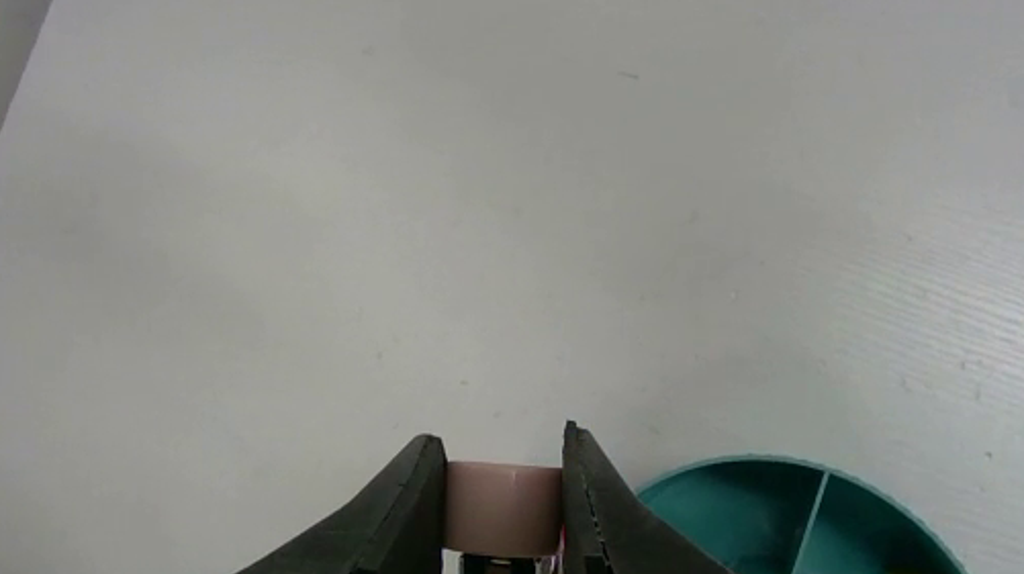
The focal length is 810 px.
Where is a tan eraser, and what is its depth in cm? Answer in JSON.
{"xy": [503, 507], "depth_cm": 13.6}
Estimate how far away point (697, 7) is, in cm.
39.9
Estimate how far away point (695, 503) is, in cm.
34.2
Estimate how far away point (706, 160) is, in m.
0.388
